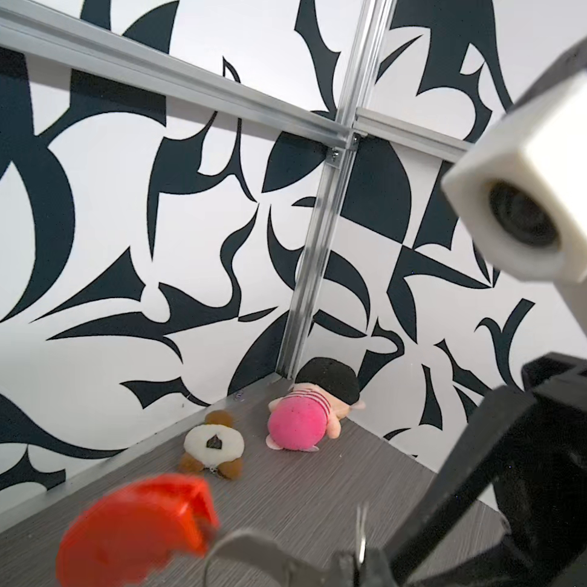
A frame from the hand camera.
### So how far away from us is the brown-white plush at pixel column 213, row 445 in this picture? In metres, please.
Maybe 0.530 m.

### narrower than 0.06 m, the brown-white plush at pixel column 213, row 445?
no

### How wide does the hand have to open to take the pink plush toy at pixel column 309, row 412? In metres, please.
Roughly 0.097 m.

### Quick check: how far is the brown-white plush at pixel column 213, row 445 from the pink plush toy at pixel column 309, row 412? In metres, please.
Roughly 0.142 m in a straight line.

